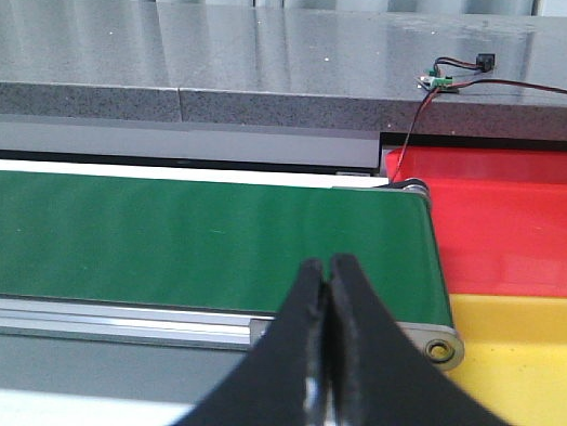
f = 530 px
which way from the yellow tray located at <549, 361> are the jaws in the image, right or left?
left

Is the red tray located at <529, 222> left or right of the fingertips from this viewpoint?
right

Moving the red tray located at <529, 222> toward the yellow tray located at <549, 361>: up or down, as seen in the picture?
down

